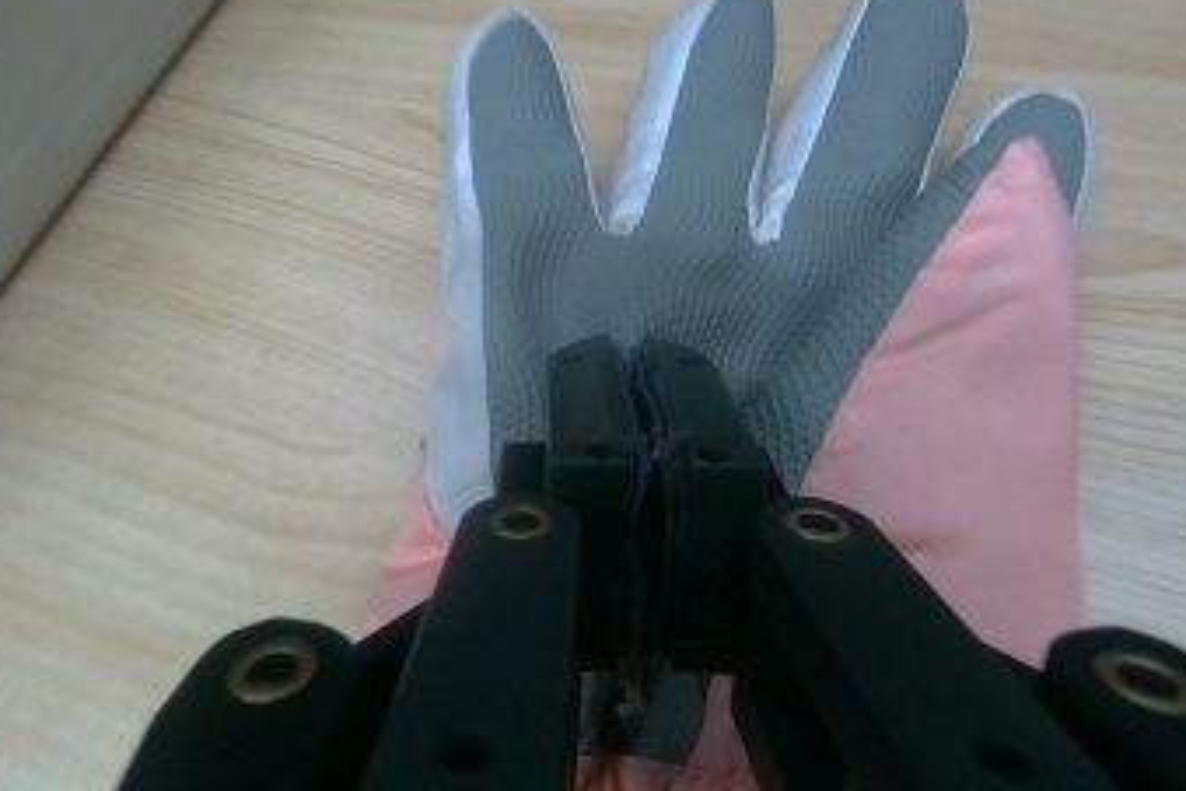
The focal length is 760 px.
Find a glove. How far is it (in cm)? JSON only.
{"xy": [865, 285], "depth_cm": 15.0}
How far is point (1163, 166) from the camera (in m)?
0.170
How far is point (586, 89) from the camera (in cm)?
20.6
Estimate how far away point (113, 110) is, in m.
0.218
